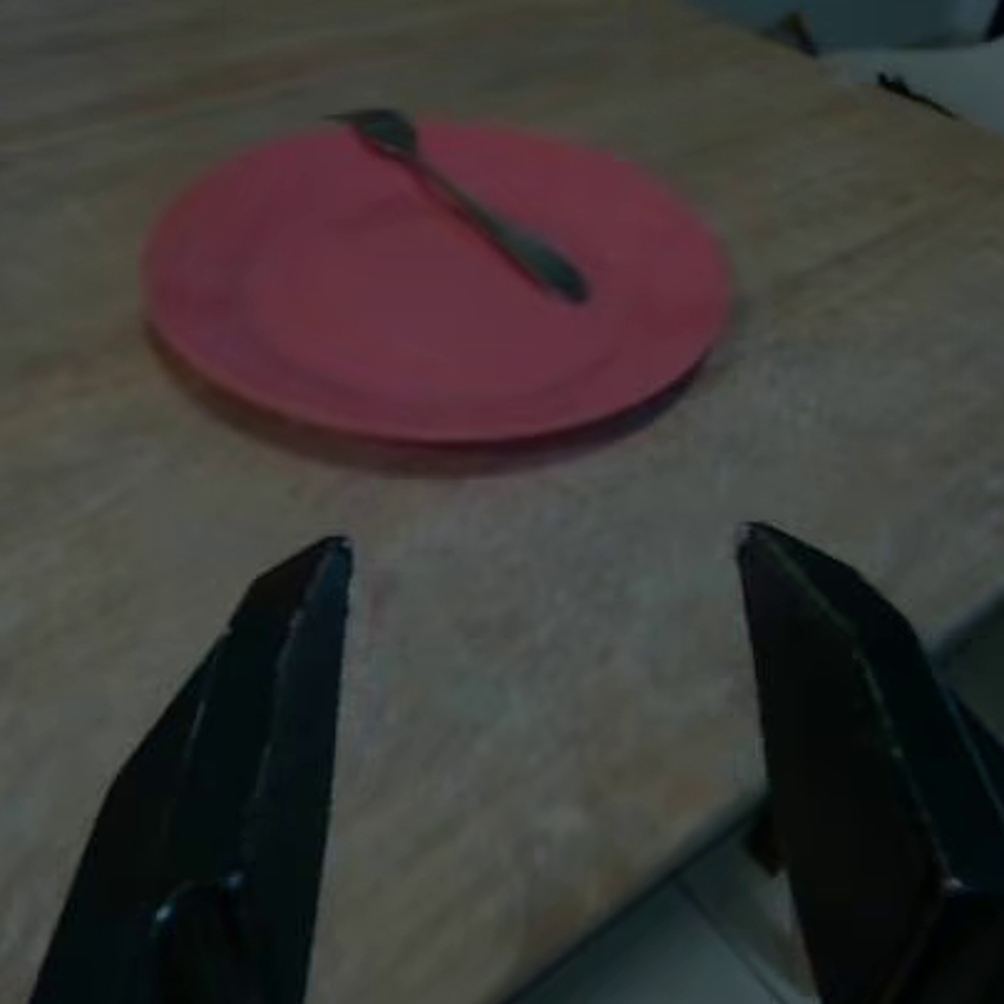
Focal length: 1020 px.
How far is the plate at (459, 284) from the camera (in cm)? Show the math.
True span ≈ 20.0 cm
Edges: (142, 284), (729, 284)
Span in pixels = 729 - 142 = 587 px
Depth = focal length * true span / span in pixels = 1020 * 20.0 / 587 = 34.8 cm
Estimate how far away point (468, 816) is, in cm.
21.0
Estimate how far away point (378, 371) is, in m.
0.323
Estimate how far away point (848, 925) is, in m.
0.077
